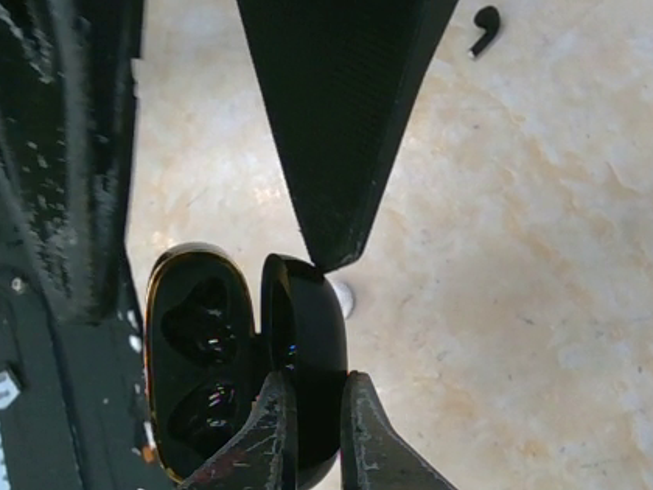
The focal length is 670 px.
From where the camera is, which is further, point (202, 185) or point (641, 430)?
point (202, 185)

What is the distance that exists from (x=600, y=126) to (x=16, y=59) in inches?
14.32

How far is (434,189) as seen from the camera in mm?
412

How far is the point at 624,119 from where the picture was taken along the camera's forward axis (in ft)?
1.281

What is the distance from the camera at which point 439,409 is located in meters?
0.380

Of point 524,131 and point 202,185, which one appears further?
point 202,185

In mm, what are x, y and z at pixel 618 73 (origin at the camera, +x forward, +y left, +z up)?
(398, -172, 100)

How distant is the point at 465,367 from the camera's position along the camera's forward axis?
38.2 cm

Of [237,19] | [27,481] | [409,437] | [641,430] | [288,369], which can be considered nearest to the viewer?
[288,369]

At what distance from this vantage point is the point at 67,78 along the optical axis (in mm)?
86

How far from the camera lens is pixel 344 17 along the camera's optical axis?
0.408 ft

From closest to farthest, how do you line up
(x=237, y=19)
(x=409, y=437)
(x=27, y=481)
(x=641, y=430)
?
(x=641, y=430)
(x=409, y=437)
(x=27, y=481)
(x=237, y=19)

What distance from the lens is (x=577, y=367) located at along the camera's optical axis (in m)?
0.365

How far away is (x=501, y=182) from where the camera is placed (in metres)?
0.401

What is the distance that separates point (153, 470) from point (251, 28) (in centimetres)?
34.5

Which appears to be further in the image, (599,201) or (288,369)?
(599,201)

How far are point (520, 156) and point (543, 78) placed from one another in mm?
50

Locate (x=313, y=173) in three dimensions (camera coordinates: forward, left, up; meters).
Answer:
(0.137, 0.002, 0.014)

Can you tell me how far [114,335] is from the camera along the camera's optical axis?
17.61 inches

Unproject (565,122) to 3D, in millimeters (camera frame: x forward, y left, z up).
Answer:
(399, -141, 72)

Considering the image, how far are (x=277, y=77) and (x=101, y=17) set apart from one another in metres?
0.059

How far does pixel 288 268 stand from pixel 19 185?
0.056 meters

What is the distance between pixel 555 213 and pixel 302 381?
0.294m
